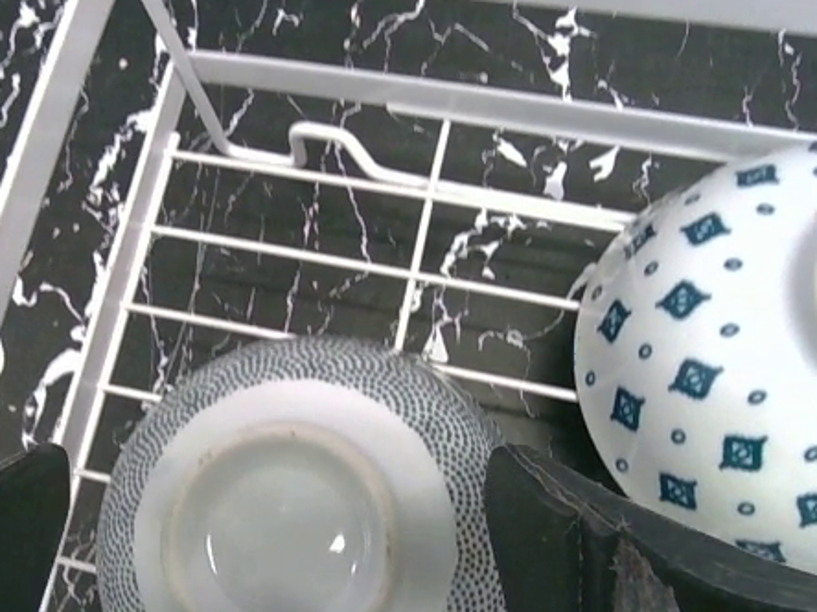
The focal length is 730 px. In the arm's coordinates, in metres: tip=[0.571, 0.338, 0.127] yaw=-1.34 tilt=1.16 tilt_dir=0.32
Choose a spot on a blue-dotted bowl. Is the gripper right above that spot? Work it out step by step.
Blue-dotted bowl: at (742, 331)
Spot straight below the gripper: (276, 457)
Error right in the picture: about 0.097 m
Error up in the picture: about 0.025 m
Picture right, in the arm's axes = (cos(yaw), sin(yaw)) = (cos(-1.34), sin(-1.34)) = (0.229, -0.973)
Picture up, in the arm's axes = (-sin(yaw), cos(yaw)) = (0.973, 0.229)
Move = error right * picture right + error up * picture up = 0.097 * (0.229, -0.973) + 0.025 * (0.973, 0.229) = (0.047, -0.089) m
Target = tip + move = (0.571, 0.338) + (0.047, -0.089) = (0.618, 0.249) m
Distance to move = sqrt(0.047^2 + (-0.089)^2) = 0.101 m
Lined up (within 0.02 m)? 0.101 >= 0.02, so no
